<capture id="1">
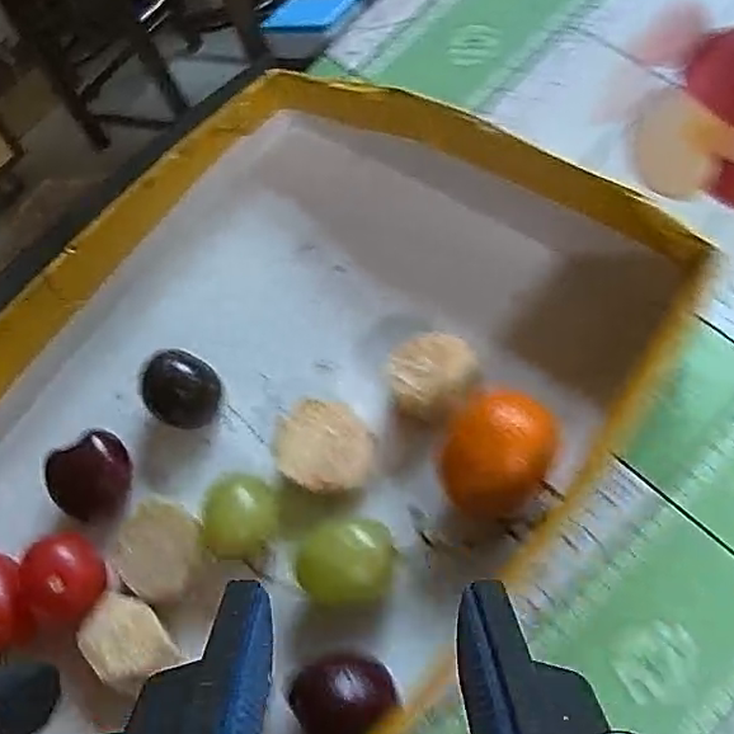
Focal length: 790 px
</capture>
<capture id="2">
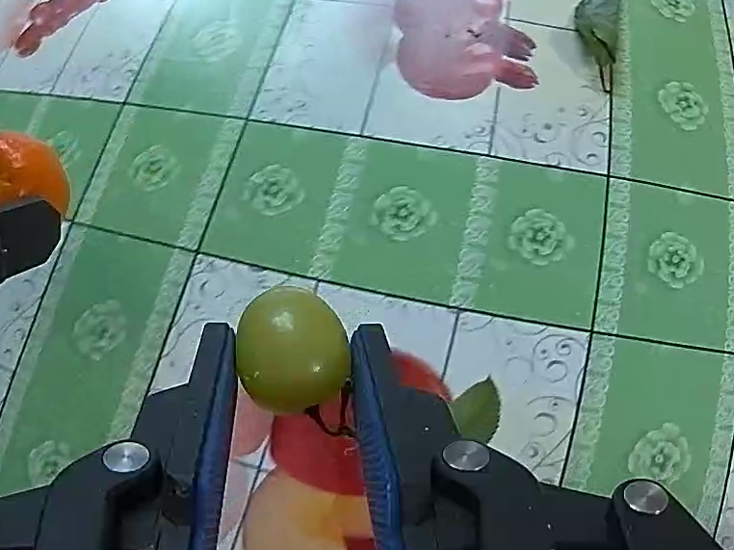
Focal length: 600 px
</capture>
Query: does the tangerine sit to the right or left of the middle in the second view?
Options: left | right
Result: left
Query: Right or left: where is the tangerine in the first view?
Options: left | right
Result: right
